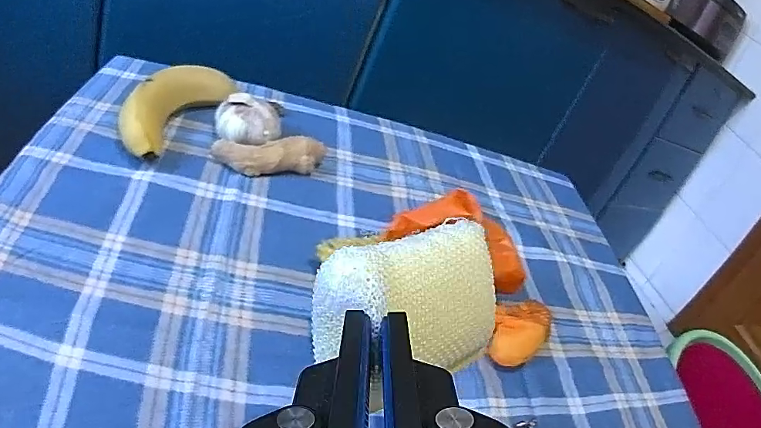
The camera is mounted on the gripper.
**The garlic bulb at [246, 117] — how wide is it in reality? A rough figure will do.**
About 5 cm.

**Estimate depth: the garlic bulb at [246, 117]. A rough figure will do.**
About 36 cm.

